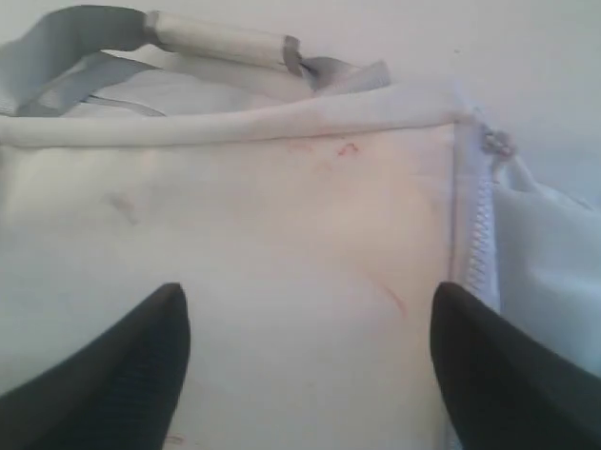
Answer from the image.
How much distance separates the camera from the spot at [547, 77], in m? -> approx. 0.322 m
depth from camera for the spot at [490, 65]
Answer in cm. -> approx. 33.4 cm
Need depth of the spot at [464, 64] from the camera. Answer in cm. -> approx. 33.8 cm
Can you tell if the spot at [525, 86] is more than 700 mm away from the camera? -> nope
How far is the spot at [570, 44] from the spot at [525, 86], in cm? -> approx. 4.3 cm
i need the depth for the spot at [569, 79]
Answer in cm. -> approx. 31.9 cm
